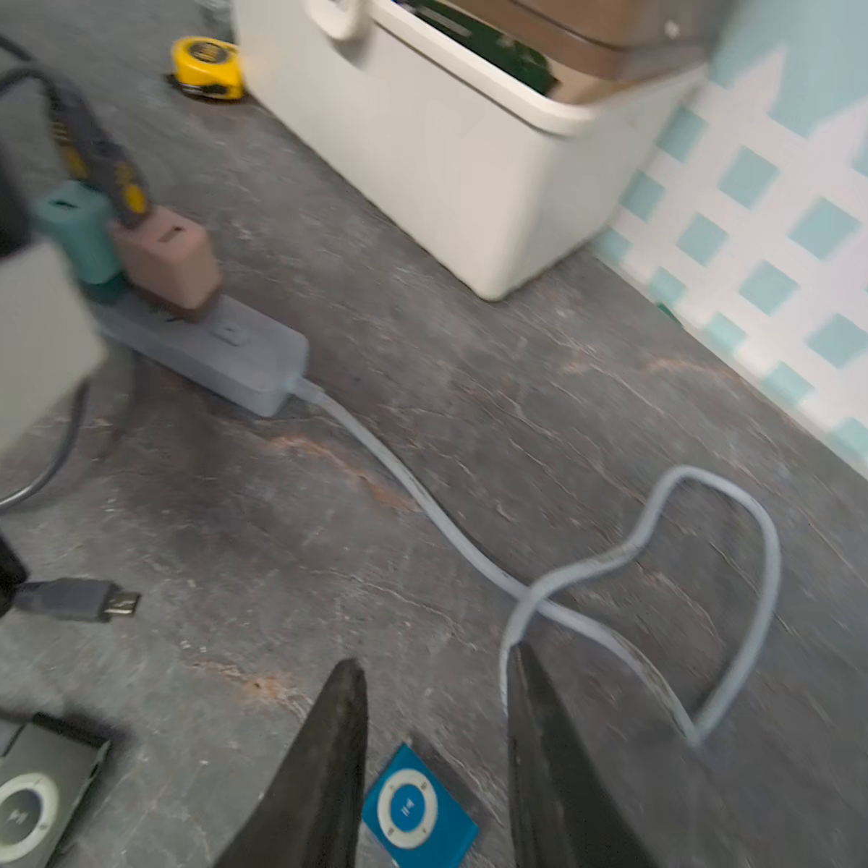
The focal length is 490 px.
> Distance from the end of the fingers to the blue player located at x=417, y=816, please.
5.0 in
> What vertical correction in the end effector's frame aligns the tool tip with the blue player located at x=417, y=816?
down: 4.7 in
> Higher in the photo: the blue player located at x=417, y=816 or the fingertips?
the fingertips
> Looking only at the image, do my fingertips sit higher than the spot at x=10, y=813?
yes
